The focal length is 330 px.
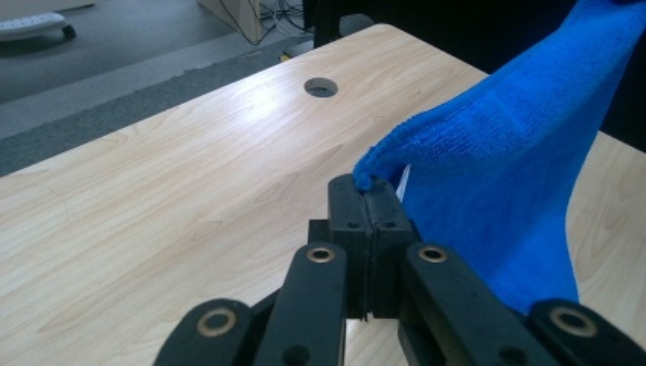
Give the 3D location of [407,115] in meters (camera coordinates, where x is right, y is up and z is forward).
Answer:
(0.119, 0.093, 0.456)

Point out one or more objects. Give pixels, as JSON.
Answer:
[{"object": "cloth", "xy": [503, 176]}]

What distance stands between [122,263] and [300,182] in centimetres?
18.5

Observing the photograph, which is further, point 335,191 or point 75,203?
point 75,203

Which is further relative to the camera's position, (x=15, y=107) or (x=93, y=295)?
(x=15, y=107)

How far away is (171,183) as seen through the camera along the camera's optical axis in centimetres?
34.7

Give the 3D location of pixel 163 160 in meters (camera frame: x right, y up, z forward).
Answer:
(-0.176, 0.024, 0.367)

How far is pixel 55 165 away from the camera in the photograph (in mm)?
349

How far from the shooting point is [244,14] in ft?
5.178

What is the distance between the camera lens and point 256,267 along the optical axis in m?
0.297

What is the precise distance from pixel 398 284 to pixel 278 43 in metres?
1.759

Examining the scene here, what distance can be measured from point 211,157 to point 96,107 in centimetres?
116.9

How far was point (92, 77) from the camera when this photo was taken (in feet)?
4.477

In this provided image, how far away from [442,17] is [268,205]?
1.057 metres

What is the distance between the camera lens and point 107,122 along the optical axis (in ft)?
3.947

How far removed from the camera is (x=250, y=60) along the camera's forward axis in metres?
1.547

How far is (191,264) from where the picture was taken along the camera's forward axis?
0.294m

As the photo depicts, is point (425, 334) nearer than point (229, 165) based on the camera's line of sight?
Yes
